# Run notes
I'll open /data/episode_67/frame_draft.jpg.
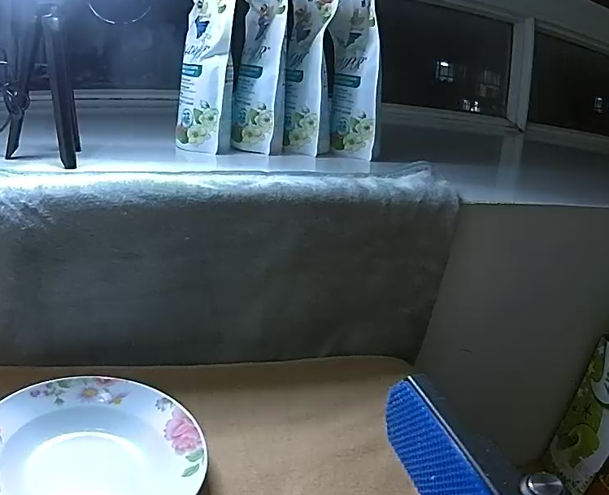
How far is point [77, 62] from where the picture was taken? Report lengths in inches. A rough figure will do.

40 inches

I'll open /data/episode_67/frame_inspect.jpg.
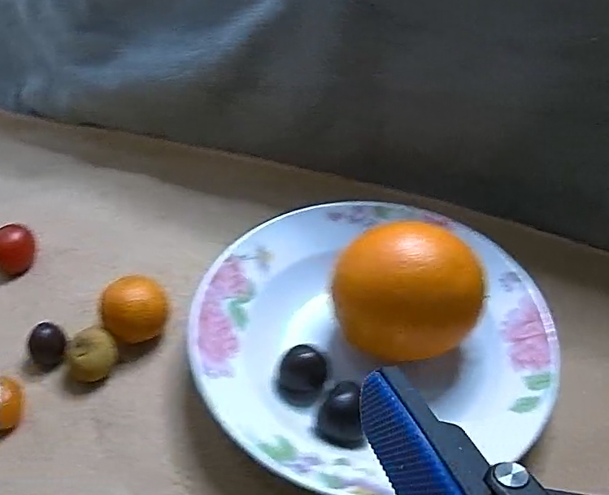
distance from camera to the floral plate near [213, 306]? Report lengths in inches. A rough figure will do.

9 inches

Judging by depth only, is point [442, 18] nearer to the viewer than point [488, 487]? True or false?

false

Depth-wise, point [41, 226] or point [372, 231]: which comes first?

point [372, 231]

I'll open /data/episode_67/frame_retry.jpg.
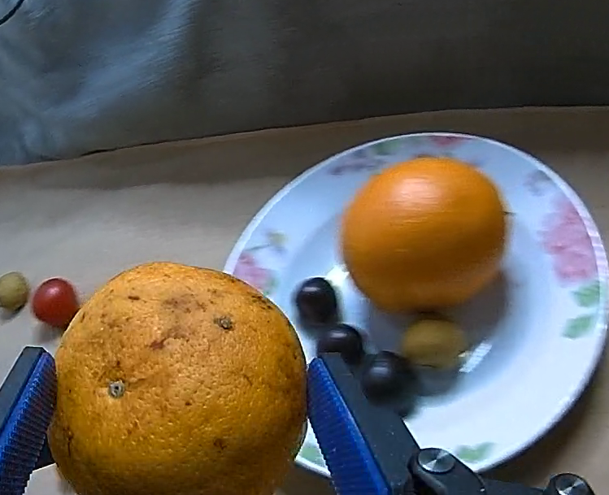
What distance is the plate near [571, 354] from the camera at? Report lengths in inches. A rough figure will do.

7 inches

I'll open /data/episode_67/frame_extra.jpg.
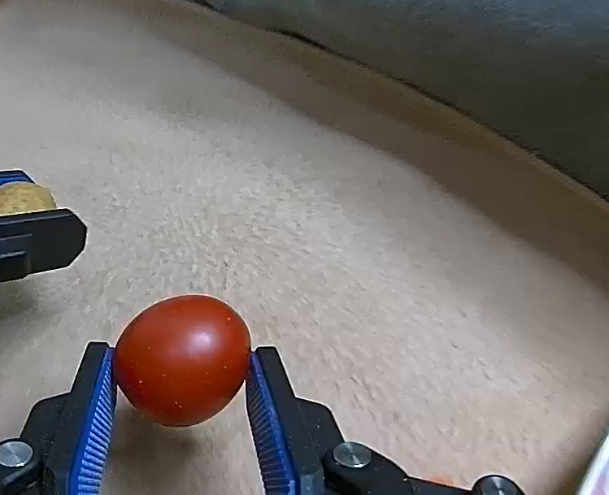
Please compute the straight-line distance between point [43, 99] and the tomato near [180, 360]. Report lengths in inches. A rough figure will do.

7 inches

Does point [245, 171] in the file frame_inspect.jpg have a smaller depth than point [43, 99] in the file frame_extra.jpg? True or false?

false

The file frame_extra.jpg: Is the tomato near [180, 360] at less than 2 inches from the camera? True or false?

false

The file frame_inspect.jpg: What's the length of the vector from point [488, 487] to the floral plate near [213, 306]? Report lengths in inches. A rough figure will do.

7 inches

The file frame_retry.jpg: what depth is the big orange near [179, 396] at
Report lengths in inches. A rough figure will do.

4 inches

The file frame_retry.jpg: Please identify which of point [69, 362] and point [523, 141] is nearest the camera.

point [69, 362]

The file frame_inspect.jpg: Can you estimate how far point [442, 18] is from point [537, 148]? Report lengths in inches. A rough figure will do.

4 inches

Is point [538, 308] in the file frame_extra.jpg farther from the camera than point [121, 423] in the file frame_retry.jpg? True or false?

true

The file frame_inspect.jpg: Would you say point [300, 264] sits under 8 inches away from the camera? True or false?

false

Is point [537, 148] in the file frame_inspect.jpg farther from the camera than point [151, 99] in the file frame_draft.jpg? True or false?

false

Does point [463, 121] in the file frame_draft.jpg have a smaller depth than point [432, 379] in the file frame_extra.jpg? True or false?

false

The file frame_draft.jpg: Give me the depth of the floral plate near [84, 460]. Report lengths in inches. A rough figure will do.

13 inches

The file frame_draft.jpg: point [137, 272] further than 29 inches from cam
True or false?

false

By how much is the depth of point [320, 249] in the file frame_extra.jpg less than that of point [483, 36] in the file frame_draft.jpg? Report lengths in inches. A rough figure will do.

42 inches

